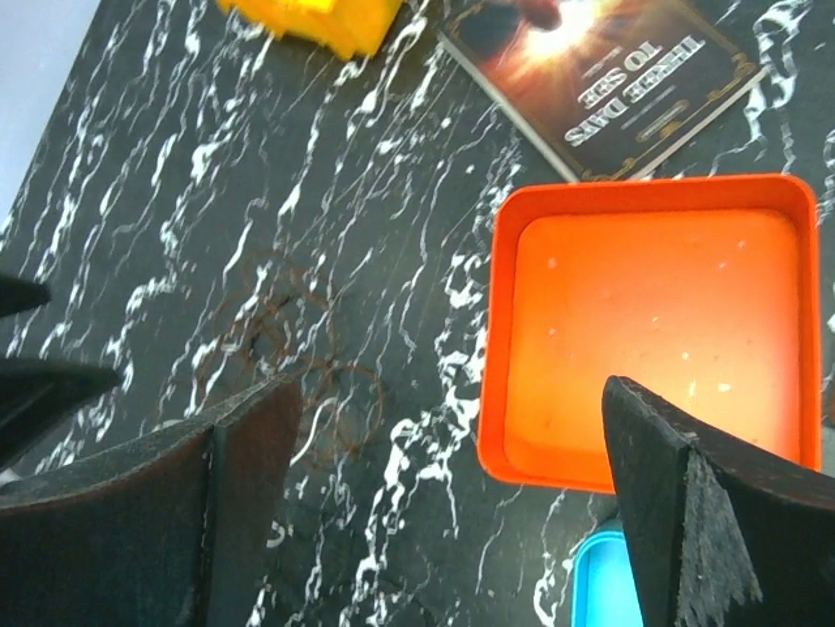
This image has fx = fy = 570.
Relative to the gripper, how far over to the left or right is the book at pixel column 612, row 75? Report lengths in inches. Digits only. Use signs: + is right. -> +4.3
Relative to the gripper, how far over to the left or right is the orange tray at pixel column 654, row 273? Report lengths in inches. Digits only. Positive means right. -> +5.1
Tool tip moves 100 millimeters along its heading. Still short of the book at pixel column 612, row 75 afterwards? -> yes
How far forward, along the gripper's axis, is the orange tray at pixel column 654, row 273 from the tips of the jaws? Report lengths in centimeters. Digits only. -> 18.2
